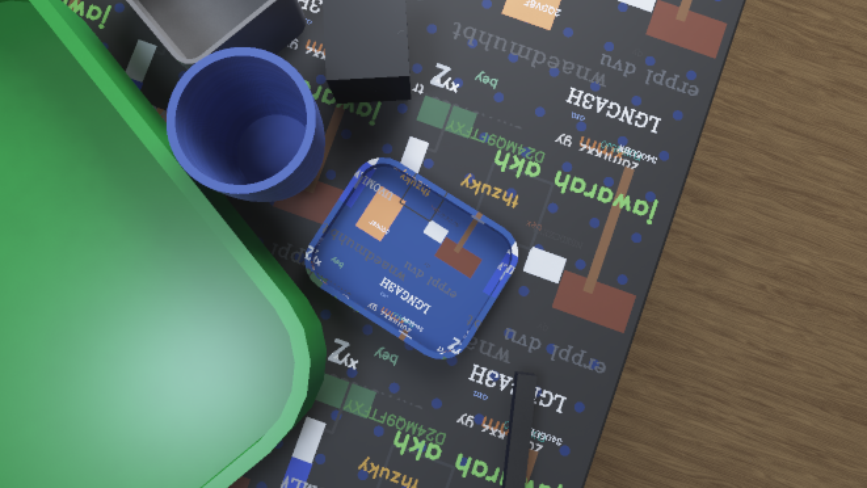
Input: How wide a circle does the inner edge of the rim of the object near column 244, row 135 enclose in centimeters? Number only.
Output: 5.9
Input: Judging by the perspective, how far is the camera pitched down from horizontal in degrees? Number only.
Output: 86
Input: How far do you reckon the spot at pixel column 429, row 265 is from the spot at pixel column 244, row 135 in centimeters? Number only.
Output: 12.5
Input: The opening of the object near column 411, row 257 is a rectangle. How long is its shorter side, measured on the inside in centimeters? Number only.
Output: 7.4
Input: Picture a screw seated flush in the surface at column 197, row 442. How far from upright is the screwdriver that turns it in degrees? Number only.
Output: 0
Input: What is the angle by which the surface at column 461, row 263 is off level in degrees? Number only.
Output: 0
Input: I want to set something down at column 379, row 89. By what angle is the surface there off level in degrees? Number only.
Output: 90
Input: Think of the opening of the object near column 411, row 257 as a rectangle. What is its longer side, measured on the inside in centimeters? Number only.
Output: 9.4
